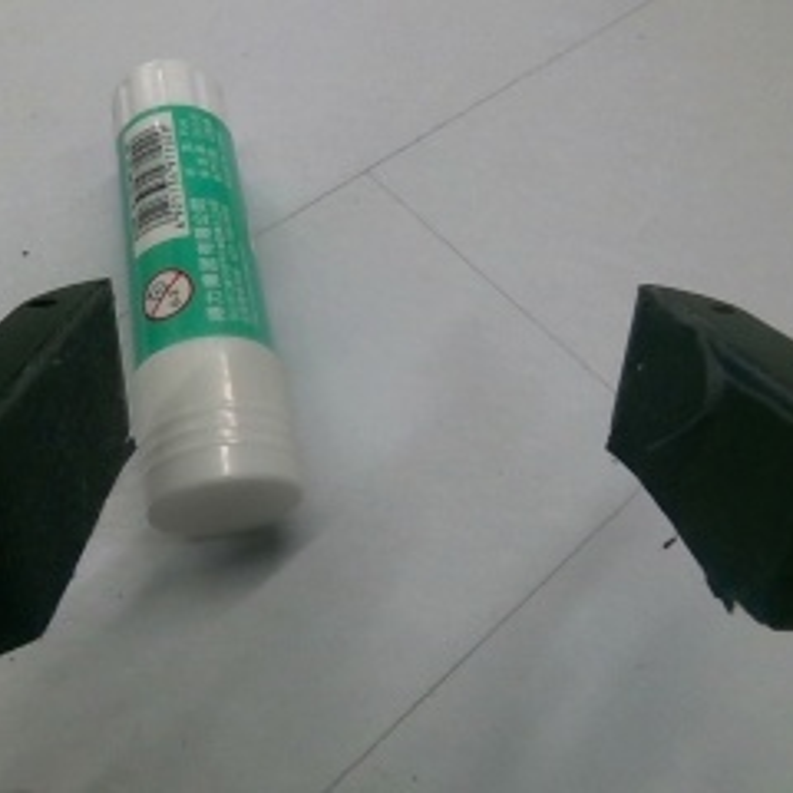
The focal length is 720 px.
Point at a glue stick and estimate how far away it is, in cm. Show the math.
Location: (209, 401)
Endpoints: (131, 306), (258, 286)
Size in pixels = √((258 - 131)² + (306 - 286)²) = 129 px
Real size ≈ 2.2 cm
Distance from the camera = focal length · real size / size in pixels = 720 · 2.2 / 129 = 12.3 cm
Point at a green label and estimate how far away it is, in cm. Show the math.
Location: (193, 289)
Endpoints: (128, 238), (242, 220)
Size in pixels = √((242 - 128)² + (238 - 220)²) = 115 px
Real size ≈ 2.1 cm
Distance from the camera = focal length · real size / size in pixels = 720 · 2.1 / 115 = 13.1 cm
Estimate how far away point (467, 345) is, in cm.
14.7
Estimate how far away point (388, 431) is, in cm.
13.7
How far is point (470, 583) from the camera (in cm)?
12.4
